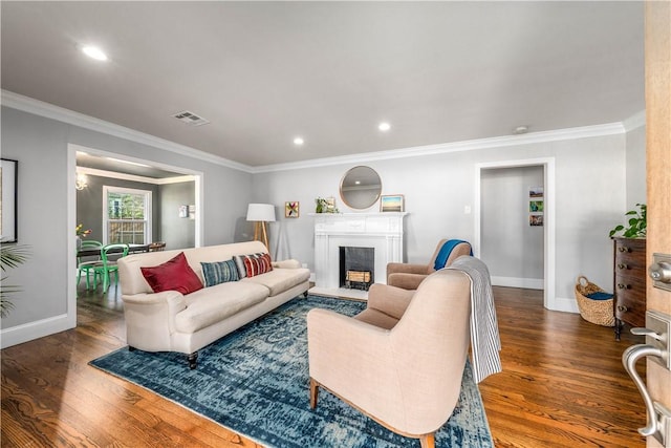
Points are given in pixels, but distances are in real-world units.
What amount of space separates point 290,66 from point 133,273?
2.16 meters

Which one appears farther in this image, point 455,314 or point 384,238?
point 384,238

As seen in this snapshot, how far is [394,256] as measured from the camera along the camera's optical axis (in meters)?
4.00

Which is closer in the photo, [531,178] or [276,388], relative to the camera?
[276,388]

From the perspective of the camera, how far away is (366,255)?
430 cm

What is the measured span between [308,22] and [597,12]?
162 cm

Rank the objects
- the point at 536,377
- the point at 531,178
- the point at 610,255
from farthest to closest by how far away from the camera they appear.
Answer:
the point at 531,178, the point at 610,255, the point at 536,377

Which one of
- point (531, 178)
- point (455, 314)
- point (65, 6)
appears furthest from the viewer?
point (531, 178)

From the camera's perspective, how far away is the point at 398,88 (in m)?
2.27

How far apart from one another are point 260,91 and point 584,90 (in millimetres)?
2862

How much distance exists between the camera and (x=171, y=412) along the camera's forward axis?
5.10 ft

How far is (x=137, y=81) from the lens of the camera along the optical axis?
2145 millimetres

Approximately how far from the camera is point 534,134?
11.0 feet

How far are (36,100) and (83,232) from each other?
3886mm

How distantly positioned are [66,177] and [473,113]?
172 inches

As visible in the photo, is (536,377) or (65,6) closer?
(65,6)

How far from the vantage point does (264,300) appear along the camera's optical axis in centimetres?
282

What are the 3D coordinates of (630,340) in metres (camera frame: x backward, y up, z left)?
(-2.49, -1.11, -2.82)

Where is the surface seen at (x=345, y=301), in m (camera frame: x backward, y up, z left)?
(-3.67, -1.09, -0.14)

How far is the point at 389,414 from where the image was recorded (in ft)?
3.98

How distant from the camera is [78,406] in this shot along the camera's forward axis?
5.25ft

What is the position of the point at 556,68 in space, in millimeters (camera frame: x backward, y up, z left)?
(-1971, 1175, -1671)

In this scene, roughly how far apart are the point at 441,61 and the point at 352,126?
1.37 meters
